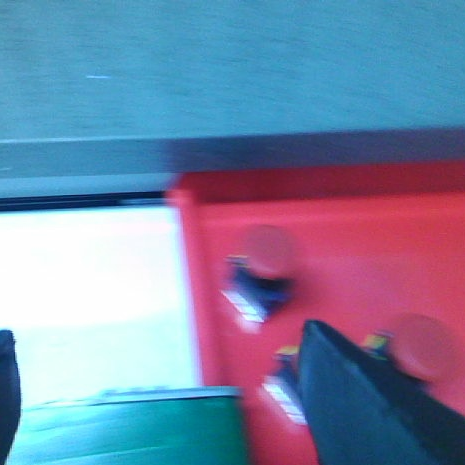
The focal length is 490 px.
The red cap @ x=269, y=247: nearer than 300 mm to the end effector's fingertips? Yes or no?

Yes

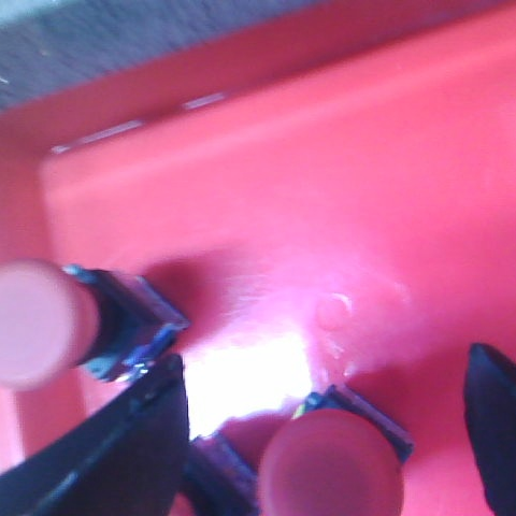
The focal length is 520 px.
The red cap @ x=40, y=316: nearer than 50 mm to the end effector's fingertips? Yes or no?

No

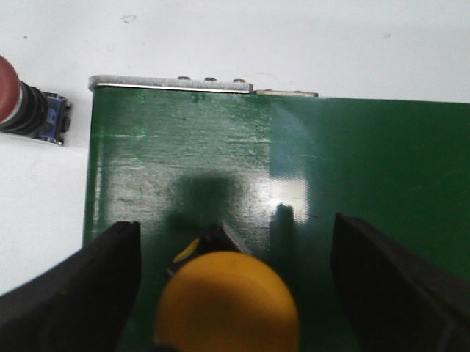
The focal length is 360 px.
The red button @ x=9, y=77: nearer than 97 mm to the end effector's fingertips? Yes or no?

No

